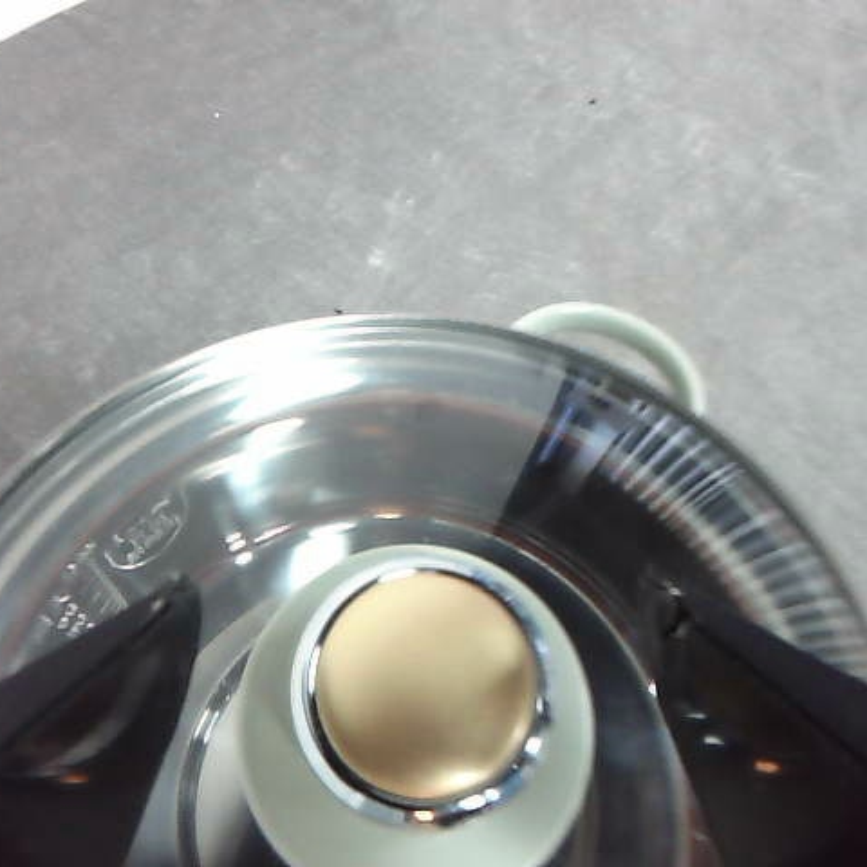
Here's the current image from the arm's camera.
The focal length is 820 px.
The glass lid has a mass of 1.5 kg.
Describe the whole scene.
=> A round, clear glass lid with a pale green knob topped by a gold-coloured disc sits on a mottled grey surface, with a pale green loop handle sticking out beyond its rim. Two dark gripper fingers reach in from the lower left and lower right, on either side of the knob. Bright reflections show on the glass.
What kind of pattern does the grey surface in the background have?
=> Mottled, with lighter cloudy patches
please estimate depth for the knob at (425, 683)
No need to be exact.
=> The camera is 14 centimetres from the knob at (425, 683).
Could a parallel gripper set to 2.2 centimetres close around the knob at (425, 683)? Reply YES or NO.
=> NO
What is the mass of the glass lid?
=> 1.5 kg
